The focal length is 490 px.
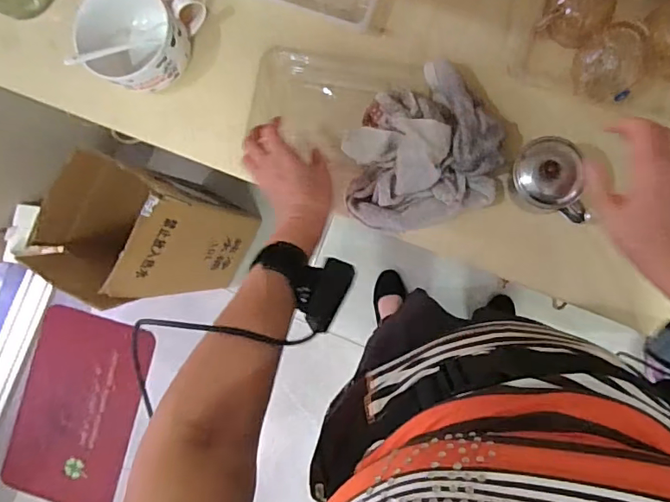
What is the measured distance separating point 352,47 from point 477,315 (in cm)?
83.3

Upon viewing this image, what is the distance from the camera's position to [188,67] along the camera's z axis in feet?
2.31

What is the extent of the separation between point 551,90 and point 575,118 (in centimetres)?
4.8

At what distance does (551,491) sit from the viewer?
216mm

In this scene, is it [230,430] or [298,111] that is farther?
[298,111]

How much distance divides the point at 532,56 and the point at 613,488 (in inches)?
20.99

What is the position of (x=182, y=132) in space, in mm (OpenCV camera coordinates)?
(-212, -170, 724)

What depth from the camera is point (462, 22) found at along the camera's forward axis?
24.16 inches

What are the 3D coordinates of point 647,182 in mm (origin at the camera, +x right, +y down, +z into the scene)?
(265, -58, 382)

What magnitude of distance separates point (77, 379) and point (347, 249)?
3.121 feet

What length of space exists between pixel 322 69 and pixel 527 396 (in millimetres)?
503

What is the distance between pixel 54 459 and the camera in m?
1.62

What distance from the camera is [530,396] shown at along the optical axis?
311 mm

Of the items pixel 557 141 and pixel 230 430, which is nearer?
pixel 230 430

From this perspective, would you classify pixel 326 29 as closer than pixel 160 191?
Yes

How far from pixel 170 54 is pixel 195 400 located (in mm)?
460

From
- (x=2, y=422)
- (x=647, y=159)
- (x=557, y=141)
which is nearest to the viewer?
(x=647, y=159)

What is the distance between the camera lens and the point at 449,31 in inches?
24.33

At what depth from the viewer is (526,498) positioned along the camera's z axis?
0.21m

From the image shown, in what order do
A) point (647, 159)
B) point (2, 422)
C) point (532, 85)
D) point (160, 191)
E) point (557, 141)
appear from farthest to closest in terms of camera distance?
point (2, 422) → point (160, 191) → point (532, 85) → point (557, 141) → point (647, 159)

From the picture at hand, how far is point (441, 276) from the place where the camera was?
1.36 meters

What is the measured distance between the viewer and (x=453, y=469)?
0.763 ft

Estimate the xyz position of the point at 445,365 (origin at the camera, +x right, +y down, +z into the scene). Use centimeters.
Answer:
(8.6, 8.8, 37.2)
